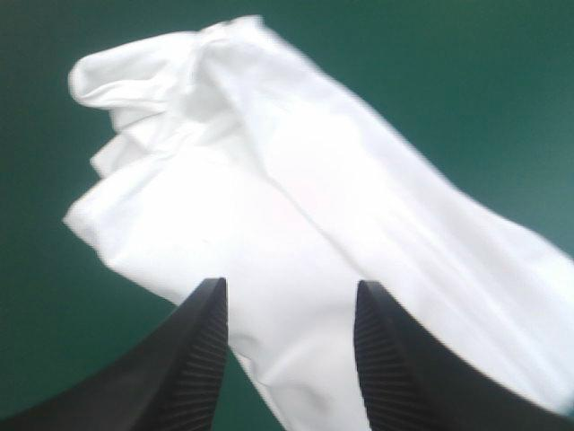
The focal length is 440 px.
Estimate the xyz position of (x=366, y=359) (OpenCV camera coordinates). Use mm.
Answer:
(19, 39, 107)

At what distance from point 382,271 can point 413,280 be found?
0.60 inches

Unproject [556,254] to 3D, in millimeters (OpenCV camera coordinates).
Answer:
(115, 25, 190)

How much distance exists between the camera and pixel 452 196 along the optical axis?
0.705ft

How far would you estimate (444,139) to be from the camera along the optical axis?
220mm

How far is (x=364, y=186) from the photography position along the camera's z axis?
23.6 centimetres

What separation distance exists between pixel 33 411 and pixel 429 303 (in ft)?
0.596

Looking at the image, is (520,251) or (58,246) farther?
(58,246)

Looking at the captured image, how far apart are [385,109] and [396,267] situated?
84 millimetres

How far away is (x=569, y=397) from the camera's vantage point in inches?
7.08

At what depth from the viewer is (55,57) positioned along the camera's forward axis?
41.2 centimetres

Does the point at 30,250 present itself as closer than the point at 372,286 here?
No

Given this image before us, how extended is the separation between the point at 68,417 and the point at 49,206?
35.6cm

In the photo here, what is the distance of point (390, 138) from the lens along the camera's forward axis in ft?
0.771

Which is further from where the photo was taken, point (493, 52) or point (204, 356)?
point (493, 52)

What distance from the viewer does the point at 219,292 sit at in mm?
109

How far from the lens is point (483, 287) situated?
0.661 ft
